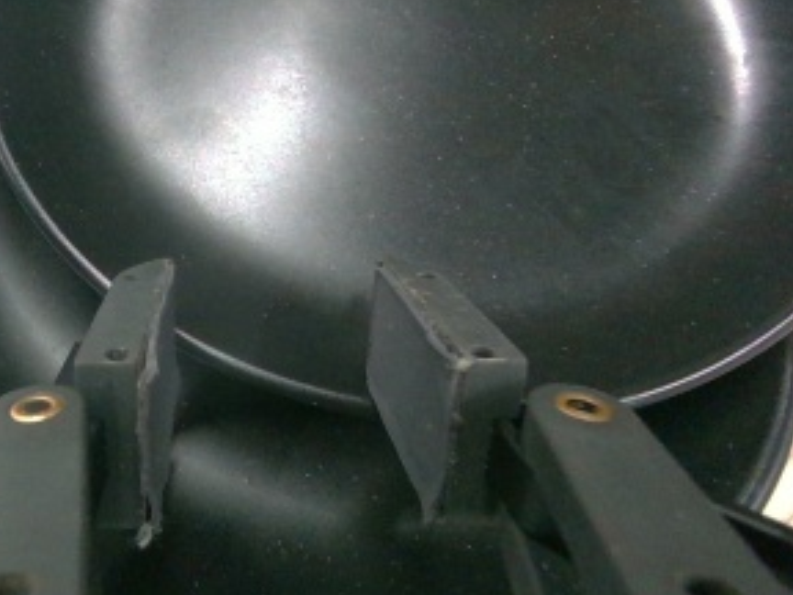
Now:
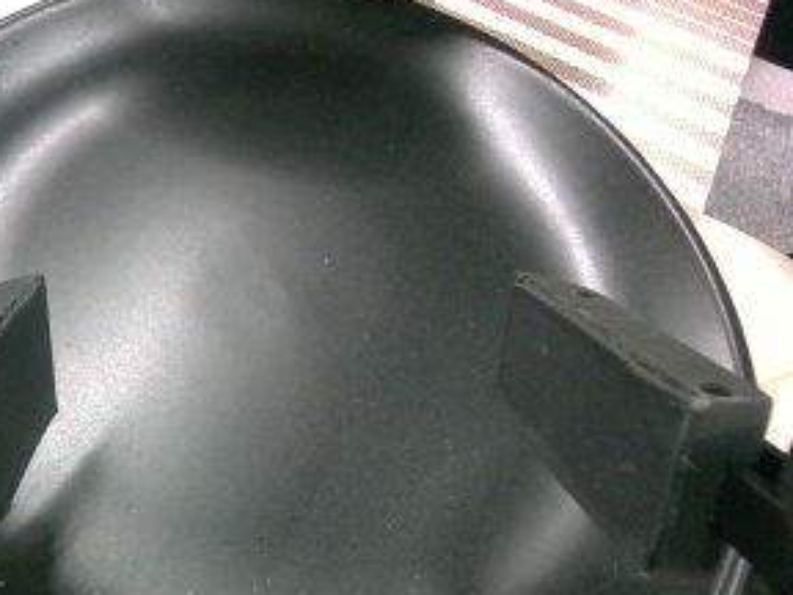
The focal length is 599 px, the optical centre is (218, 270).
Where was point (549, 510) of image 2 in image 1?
hidden
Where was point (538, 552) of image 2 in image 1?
hidden
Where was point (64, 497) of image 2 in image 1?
hidden
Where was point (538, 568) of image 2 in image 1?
hidden
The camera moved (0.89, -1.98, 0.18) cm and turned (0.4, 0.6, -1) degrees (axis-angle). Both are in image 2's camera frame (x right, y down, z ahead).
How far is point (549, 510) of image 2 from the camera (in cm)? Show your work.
Match in image 1: hidden, so can't triangulate
Depth ≈ 12.7 cm
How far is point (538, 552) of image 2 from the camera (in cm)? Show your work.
Match in image 1: hidden, so can't triangulate
Depth ≈ 12.2 cm
